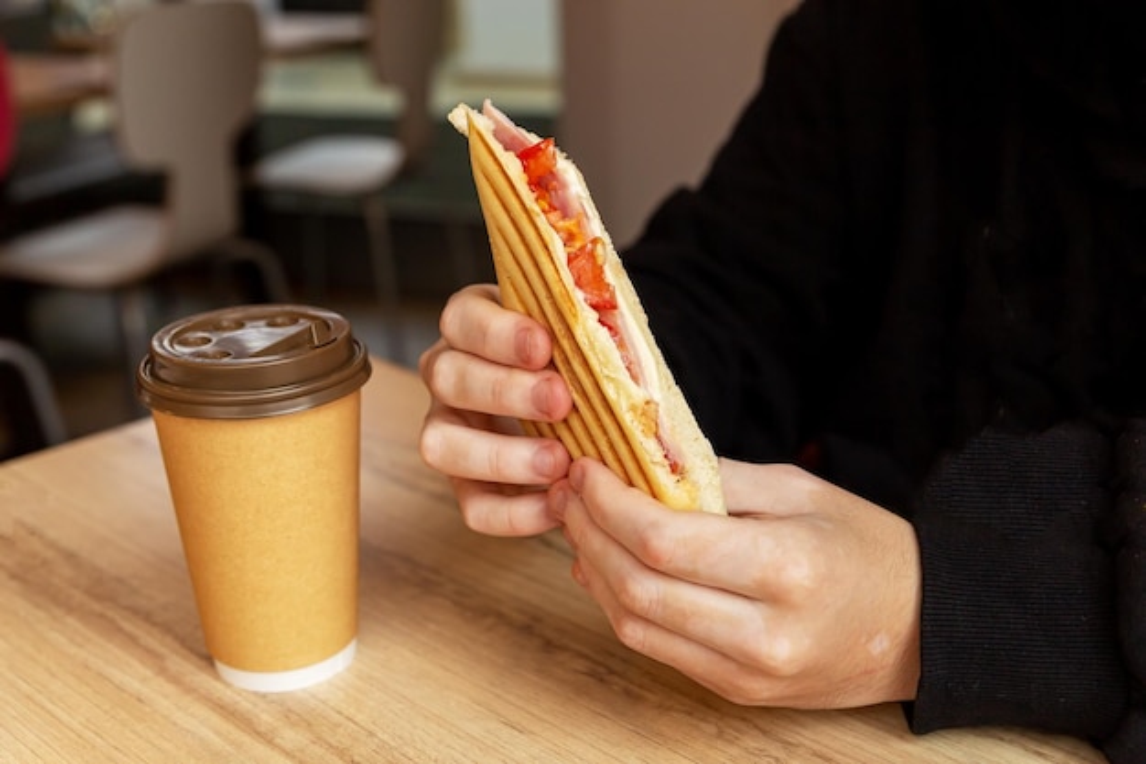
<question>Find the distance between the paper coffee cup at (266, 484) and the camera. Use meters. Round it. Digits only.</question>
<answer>0.68</answer>
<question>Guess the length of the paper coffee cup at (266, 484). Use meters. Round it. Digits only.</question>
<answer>0.14</answer>
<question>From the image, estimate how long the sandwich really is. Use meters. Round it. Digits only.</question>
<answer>0.16</answer>
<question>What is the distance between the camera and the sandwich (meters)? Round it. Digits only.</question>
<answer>0.67</answer>
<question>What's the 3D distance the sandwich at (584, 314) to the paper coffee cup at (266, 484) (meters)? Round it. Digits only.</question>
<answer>0.13</answer>
